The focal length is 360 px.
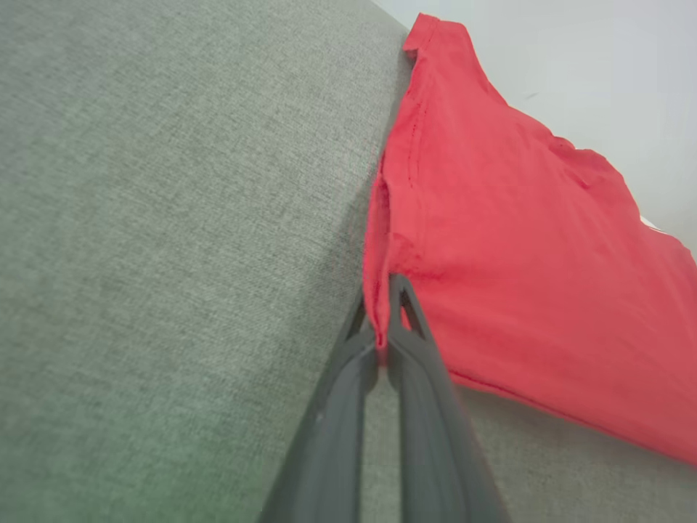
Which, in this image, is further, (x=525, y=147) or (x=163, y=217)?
(x=525, y=147)

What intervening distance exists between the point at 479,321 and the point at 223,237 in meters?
0.109

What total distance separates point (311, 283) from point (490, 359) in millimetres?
85

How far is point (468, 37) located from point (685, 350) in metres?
0.297

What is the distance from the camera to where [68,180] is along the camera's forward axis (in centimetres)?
10.9

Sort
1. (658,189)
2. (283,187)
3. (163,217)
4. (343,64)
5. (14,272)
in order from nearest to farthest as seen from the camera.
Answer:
(14,272) → (163,217) → (283,187) → (343,64) → (658,189)

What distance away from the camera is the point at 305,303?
125 millimetres

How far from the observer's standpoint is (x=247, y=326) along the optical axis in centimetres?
11.5

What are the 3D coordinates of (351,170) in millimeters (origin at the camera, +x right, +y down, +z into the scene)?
(1, -41, 161)

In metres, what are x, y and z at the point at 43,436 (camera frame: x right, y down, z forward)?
(-0.070, 0.041, 0.085)

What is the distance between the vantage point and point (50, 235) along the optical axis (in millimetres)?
102

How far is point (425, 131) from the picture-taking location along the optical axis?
0.199 metres

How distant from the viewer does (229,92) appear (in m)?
0.150

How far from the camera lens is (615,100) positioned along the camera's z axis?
1.656 feet

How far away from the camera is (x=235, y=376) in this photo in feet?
0.351

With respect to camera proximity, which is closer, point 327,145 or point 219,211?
point 219,211

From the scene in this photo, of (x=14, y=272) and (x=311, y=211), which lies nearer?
(x=14, y=272)

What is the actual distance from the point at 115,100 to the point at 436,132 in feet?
0.507

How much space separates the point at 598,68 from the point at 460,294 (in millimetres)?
542

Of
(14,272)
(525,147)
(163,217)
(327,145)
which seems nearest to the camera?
(14,272)

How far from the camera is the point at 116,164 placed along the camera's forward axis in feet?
0.384

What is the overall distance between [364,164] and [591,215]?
0.208 meters

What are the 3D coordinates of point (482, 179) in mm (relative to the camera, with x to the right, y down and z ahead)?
(80, -49, 205)
